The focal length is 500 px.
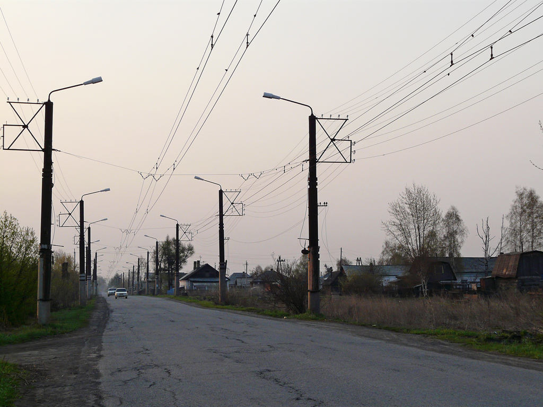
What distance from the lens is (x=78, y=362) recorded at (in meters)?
11.1

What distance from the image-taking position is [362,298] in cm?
3238

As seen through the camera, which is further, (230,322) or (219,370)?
(230,322)

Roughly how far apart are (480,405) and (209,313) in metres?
24.6

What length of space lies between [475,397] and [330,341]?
23.2ft

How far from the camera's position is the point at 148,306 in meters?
42.2

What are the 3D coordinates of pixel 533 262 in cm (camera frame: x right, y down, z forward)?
(2389, 535, 4584)

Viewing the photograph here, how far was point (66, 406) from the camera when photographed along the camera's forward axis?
7.10 m

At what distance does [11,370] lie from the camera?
376 inches

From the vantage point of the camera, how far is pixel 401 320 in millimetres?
19859

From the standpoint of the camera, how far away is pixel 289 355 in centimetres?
1098

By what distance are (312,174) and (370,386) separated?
701 inches

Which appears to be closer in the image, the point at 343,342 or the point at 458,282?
the point at 343,342

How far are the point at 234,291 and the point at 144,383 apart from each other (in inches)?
1640

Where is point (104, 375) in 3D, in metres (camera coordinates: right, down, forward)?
(-3.06, 3.16, 9.19)

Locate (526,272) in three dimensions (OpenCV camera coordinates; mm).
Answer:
(23273, 6259, 45781)

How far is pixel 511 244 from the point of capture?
63.8 meters

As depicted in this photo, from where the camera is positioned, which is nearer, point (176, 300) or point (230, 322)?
point (230, 322)

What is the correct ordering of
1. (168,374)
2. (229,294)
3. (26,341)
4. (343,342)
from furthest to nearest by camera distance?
(229,294) > (26,341) > (343,342) > (168,374)

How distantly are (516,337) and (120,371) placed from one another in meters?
10.2

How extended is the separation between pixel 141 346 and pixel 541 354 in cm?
966

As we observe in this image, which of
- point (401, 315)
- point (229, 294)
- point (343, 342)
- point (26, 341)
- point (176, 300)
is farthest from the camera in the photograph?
point (176, 300)

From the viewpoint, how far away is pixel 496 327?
16.2 m
